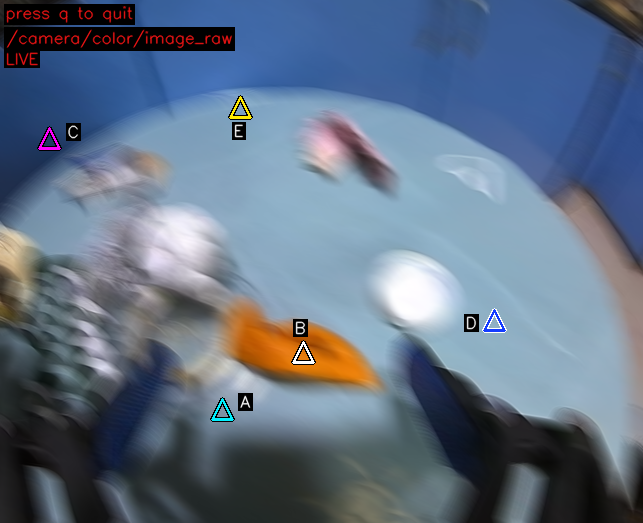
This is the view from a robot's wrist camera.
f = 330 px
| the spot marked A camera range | 13.5 cm |
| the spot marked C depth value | 24.5 cm |
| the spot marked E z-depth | 27.9 cm |
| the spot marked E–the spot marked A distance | 26.2 cm |
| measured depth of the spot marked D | 16.2 cm |
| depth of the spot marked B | 13.0 cm |
